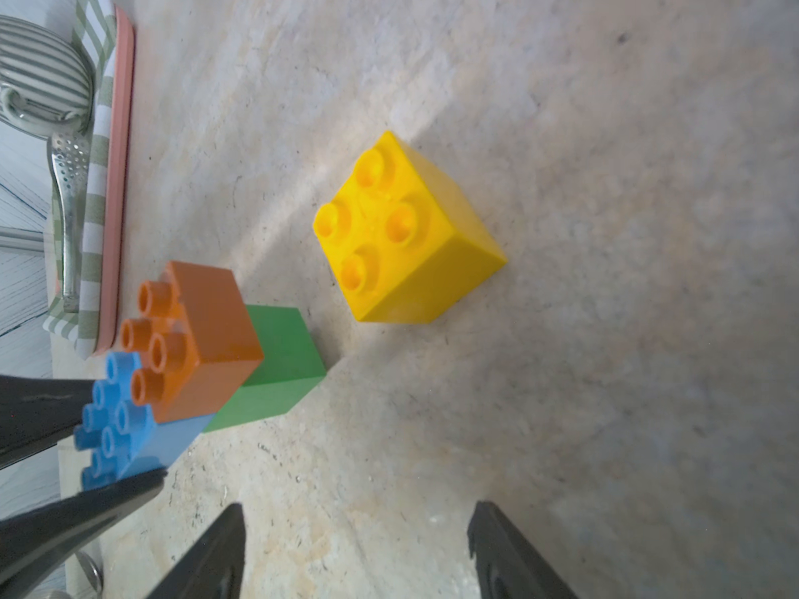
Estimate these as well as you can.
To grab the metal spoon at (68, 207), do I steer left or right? left
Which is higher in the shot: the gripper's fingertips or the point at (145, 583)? the gripper's fingertips
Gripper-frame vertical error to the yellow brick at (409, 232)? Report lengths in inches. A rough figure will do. up 3 inches
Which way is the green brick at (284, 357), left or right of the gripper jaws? left
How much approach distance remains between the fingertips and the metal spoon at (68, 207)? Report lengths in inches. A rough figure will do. 12 inches
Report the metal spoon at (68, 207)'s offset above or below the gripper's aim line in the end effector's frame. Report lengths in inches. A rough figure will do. up 1 inch
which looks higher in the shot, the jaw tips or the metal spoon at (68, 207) the metal spoon at (68, 207)
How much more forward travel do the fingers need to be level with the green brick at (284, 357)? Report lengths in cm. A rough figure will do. 4 centimetres
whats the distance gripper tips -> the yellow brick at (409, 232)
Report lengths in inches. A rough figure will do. 3 inches
